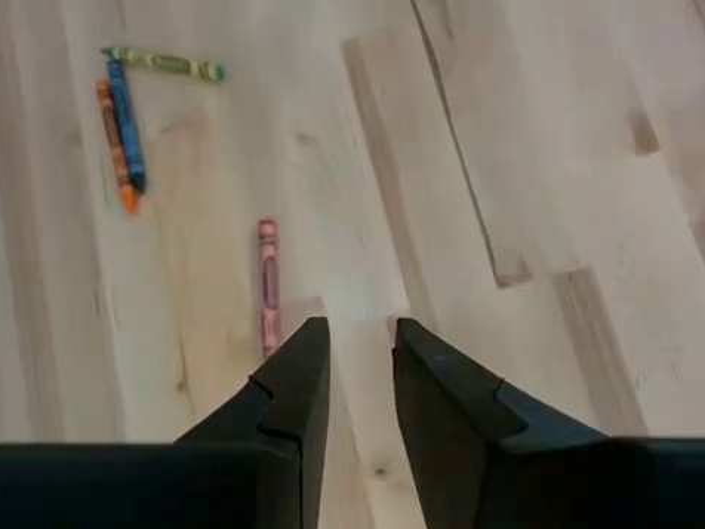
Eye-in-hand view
With x growing to the right, is centre_x minus the yellow-green crayon at column 131, row 57's x greater than zero?
1. yes
2. no
1. yes

For the yellow-green crayon at column 131, row 57 to switch to the other side of the gripper, must it move right or left in the camera's view?
1. left
2. right
2. right

If the red crayon at column 265, row 224 were mistakenly moved to exactly where the orange crayon at column 128, row 193 is, would it shift to the right or left?
1. left
2. right
1. left

After spinning the image half a turn, is the orange crayon at column 128, row 193 on the left-hand side?
1. yes
2. no
2. no

